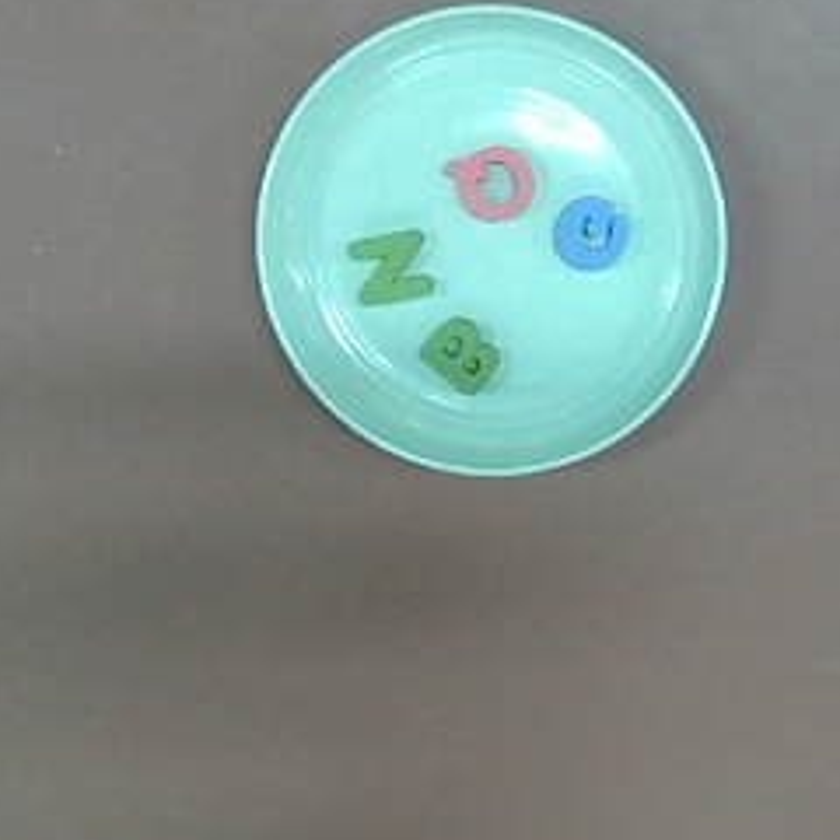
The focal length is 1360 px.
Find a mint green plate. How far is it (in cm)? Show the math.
Position in the image: (491, 236)
Endpoints: (257, 241), (726, 241)
Size in the image = 726 - 257 = 469 px
Physical size ≈ 19.9 cm
Depth = focal length × physical size / size in the image = 1360 × 19.9 / 469 = 57.7 cm
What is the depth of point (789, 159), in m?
0.59
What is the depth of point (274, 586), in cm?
61.9
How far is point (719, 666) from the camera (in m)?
0.62
